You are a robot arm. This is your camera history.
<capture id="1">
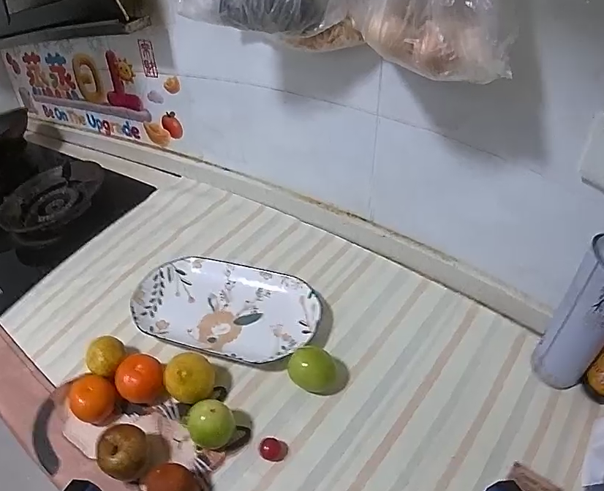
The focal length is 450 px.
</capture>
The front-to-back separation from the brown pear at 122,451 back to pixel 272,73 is 22.3 cm.
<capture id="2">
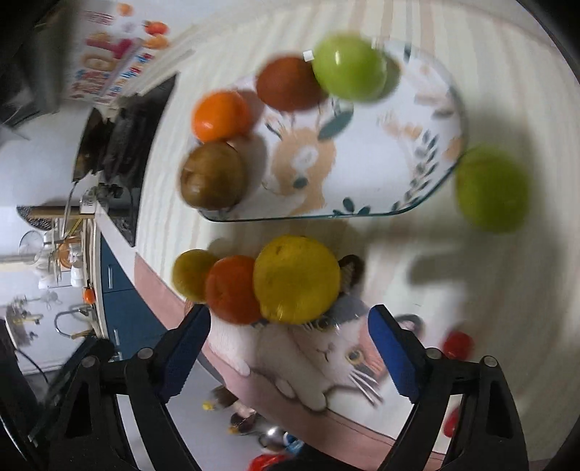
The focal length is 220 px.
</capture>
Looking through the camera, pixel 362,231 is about 16.4 cm away.
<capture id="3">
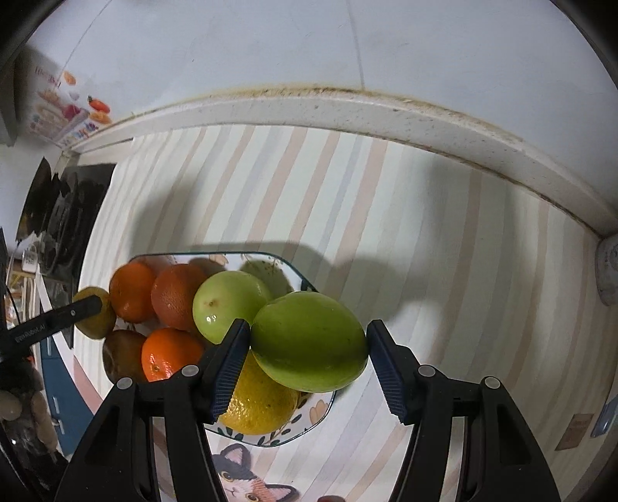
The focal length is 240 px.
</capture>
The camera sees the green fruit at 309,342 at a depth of 9.4 cm.
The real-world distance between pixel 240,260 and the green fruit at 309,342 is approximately 10.5 cm.
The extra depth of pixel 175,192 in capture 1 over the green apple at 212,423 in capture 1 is 42.1 cm.
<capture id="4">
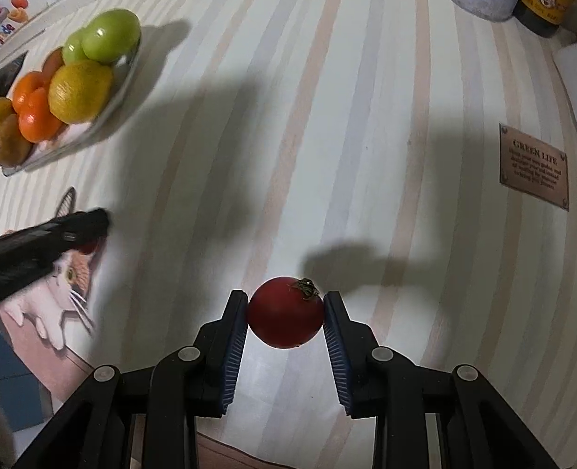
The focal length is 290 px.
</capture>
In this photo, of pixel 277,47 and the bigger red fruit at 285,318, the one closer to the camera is the bigger red fruit at 285,318.
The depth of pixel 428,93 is 17.0 cm.
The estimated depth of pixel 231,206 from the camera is 18.5 cm.
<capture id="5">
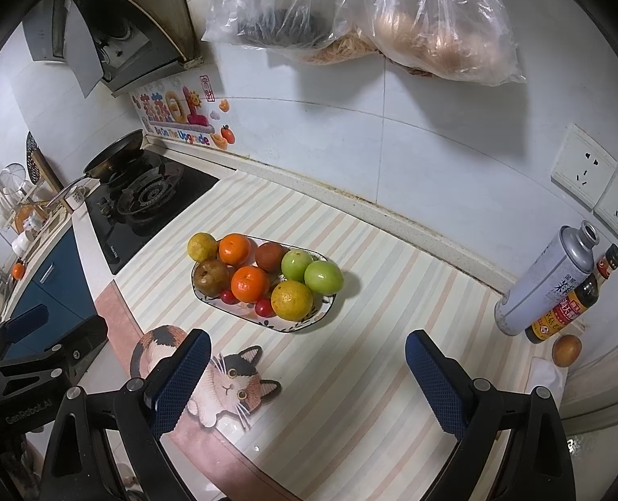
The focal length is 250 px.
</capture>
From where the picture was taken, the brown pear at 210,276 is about 38.6 cm away.
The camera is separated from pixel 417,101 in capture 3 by 14.4 cm.
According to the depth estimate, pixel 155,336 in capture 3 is 15.9 cm from the camera.
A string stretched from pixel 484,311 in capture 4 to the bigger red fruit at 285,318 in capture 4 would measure 13.2 cm.
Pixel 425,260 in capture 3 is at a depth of 16.7 cm.
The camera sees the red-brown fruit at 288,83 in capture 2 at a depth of 13.5 cm.
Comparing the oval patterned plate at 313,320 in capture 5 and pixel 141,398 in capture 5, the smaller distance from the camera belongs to pixel 141,398 in capture 5.
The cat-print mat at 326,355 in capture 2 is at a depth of 18.0 cm.
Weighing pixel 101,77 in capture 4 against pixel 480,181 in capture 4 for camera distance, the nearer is pixel 480,181 in capture 4.
